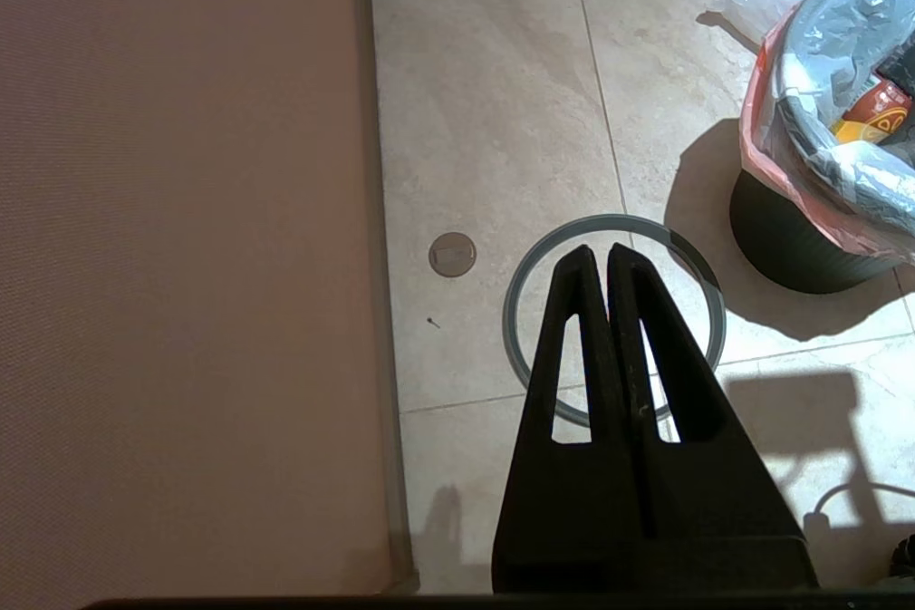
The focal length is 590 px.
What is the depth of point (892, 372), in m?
0.662
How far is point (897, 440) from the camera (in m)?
0.642
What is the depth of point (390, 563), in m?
0.585
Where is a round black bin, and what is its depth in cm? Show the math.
Location: (784, 246)
Edges: (730, 209), (856, 284)
Span in pixels = sqrt((856 - 730)^2 + (284 - 209)^2) = 147 px
Actual span: about 16.3 cm
Depth = focal length * actual span / span in pixels = 590 * 16.3 / 147 = 65.4 cm
